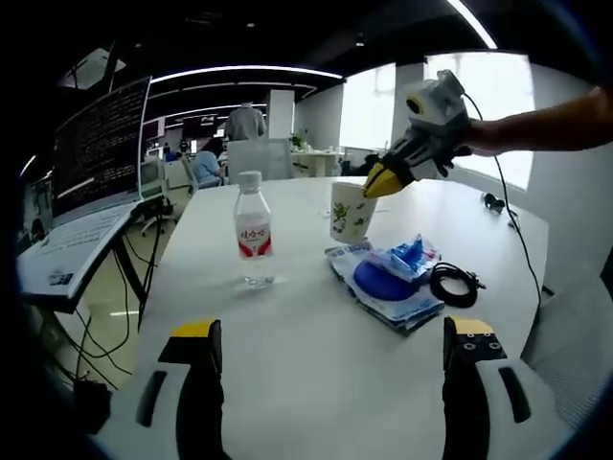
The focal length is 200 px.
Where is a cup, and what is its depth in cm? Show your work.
Location: (351, 209)
Opposite edges: (350, 244), (355, 183)
Apparent span = √((355 − 350)² + (244 − 183)²) = 61 px
Real span ≈ 8.7 cm
Distance = focal length × real span / apparent span = 200 × 8.7 / 61 = 28.5 cm
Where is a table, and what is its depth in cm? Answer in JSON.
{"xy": [316, 384], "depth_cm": 17.2}
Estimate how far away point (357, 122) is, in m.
3.705
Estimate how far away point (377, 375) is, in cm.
18.3
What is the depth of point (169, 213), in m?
2.361
